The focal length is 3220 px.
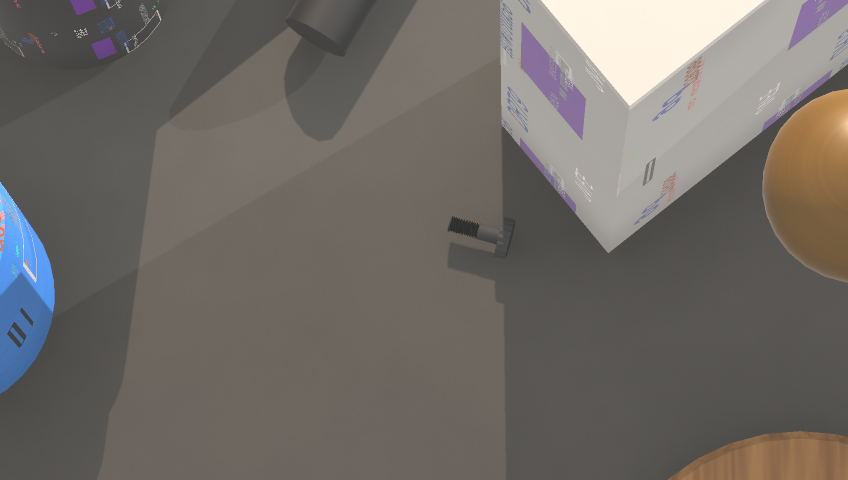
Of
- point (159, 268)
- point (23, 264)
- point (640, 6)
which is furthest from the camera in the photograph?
point (159, 268)

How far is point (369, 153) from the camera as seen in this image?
1150 millimetres

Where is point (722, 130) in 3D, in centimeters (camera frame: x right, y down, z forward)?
(10.0, -3.7, 108.4)

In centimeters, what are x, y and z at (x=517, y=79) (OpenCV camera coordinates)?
(3.1, -5.3, 106.1)

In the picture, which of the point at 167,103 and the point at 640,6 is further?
the point at 167,103

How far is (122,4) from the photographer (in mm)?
1102

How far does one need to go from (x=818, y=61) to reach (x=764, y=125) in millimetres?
45

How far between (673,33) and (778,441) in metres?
0.220

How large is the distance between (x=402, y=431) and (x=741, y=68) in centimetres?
20.2

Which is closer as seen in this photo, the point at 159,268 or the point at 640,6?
the point at 640,6

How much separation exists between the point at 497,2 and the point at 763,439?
18.5 cm

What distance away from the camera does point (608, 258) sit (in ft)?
3.738

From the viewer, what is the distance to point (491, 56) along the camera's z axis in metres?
1.156

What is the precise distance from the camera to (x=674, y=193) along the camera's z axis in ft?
3.700

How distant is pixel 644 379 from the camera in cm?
113.0

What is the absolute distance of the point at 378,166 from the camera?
3.768 feet

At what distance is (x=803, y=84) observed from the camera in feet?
3.675
